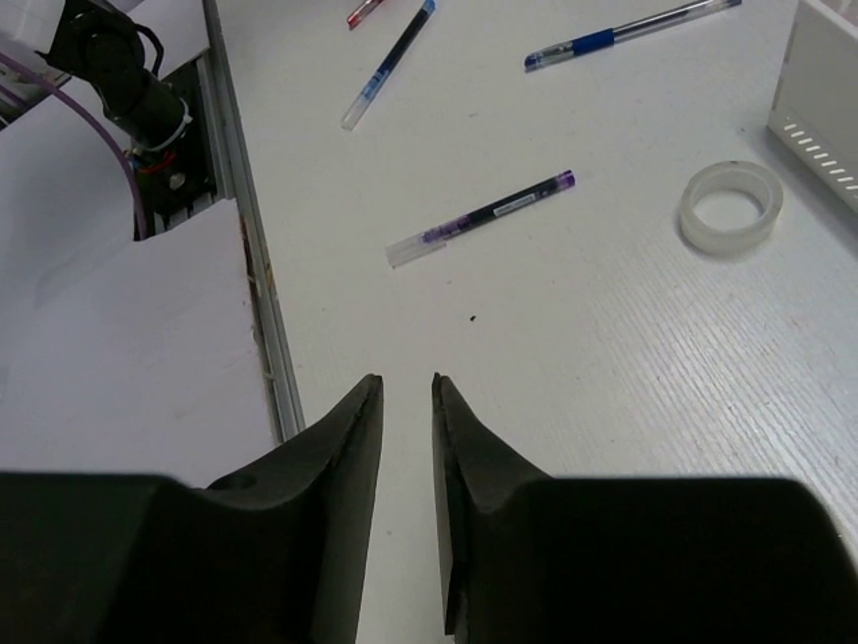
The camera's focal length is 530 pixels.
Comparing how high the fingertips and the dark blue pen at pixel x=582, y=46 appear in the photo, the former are lower.
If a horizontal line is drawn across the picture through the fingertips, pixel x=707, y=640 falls below it.
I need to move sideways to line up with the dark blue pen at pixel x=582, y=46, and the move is 118 millimeters right.
